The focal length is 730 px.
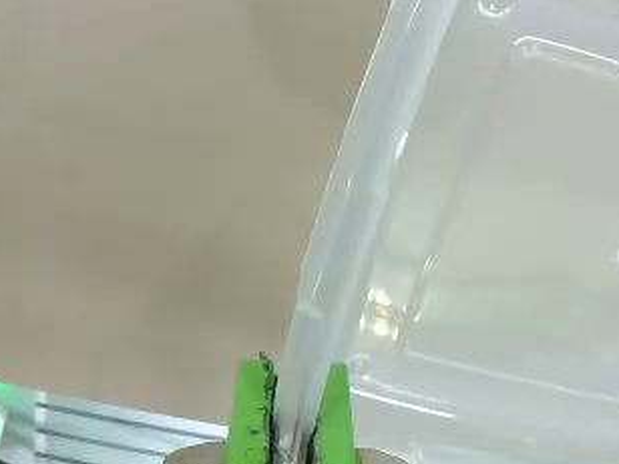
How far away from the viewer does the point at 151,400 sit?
388 mm

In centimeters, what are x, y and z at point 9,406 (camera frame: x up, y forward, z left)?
(-14.5, 55.4, 24.6)

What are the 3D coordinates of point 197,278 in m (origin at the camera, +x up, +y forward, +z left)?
(-0.023, 0.354, 0.055)

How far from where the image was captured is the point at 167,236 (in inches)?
13.53

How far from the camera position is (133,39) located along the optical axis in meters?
0.302

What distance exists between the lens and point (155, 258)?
0.349 meters

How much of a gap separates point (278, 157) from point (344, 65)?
0.052 metres

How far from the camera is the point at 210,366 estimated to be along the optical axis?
0.378 m

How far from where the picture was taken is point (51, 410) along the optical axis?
1.864 feet

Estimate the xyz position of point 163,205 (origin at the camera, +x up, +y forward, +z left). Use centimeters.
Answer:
(1.2, 33.6, 6.8)

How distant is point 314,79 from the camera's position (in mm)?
312

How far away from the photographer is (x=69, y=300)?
35.8 centimetres

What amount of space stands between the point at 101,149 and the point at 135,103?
0.092 ft

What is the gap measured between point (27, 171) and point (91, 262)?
5.6 cm

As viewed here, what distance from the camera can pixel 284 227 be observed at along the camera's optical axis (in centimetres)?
34.3
